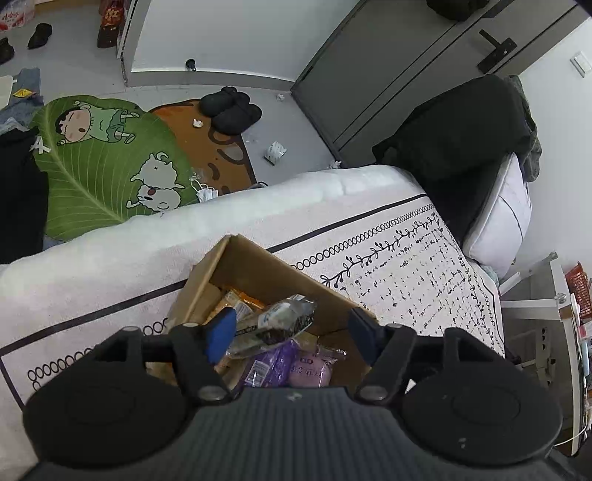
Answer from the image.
1. If you measured from the camera, would the cardboard box at (259,268) or the green cartoon rug at (107,163) be closer?
The cardboard box.
2. Straight-line distance, the cardboard box at (259,268) to the green cartoon rug at (107,163) in inches?
Roughly 29.5 inches.
3. Can you tell if the pink pack at (311,372) is closer to the camera than the spot at pixel (64,160)? (yes/no)
Yes.
4. Estimate depth: the spot at pixel (211,269). Give it in inches.
Roughly 6.9 inches.
5. So is the black-and-white rice snack pack at (274,326) further from the camera than 18 inches, would you say? (yes/no)
No.
6. Who is nearer to the camera, the spot at pixel (386,129) or the spot at pixel (282,349)?
The spot at pixel (282,349).
7. Is it more than 5.5 inches from the camera to the spot at pixel (275,293)? (yes/no)
Yes.
